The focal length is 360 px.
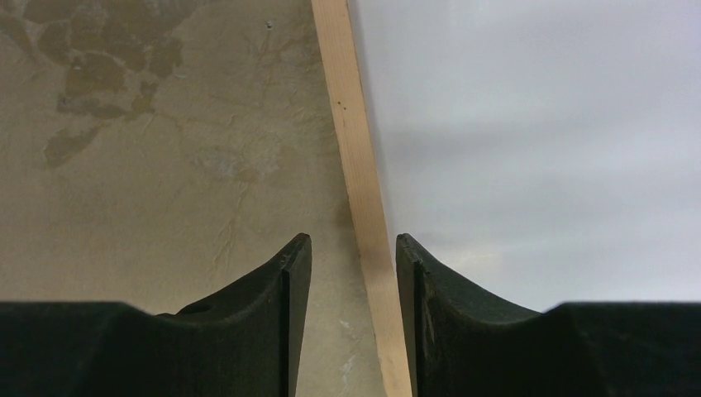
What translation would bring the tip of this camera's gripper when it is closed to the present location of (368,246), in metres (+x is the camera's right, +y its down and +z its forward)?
(0.007, 0.005, 0.027)

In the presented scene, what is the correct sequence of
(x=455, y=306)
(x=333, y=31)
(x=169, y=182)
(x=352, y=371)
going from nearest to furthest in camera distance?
(x=455, y=306)
(x=333, y=31)
(x=169, y=182)
(x=352, y=371)

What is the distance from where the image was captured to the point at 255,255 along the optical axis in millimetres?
188

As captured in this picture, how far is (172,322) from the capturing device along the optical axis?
1.66 inches

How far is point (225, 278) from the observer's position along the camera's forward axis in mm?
191

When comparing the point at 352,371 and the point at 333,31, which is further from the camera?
the point at 352,371

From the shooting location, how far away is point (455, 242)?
0.611 ft

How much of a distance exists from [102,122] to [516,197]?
0.21 m

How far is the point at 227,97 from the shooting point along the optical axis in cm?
17.1

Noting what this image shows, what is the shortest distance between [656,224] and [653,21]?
9.8 centimetres

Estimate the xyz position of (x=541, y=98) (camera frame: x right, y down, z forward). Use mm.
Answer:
(88, -51, 170)

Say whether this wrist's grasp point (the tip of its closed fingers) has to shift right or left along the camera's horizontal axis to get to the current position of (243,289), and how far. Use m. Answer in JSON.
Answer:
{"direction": "left", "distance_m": 0.026}

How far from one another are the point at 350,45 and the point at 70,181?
155mm

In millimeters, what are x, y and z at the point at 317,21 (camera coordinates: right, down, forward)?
(-17, -80, 155)

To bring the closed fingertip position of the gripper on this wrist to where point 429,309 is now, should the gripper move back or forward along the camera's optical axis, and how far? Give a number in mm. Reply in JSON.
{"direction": "back", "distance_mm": 69}

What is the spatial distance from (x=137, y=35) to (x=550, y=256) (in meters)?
0.23

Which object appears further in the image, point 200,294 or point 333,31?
point 200,294

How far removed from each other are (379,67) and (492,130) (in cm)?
6.2

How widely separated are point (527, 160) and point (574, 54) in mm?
52

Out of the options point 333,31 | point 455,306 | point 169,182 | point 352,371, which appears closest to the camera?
point 455,306

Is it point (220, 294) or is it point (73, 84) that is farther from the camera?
point (73, 84)

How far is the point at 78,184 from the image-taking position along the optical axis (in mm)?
180

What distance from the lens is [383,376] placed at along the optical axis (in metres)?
0.20

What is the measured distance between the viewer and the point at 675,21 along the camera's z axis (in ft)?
0.53

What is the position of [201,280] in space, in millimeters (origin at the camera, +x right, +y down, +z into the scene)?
(-83, 41, 191)

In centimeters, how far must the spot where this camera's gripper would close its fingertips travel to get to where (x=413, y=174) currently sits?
5.1

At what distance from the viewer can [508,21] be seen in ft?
0.54
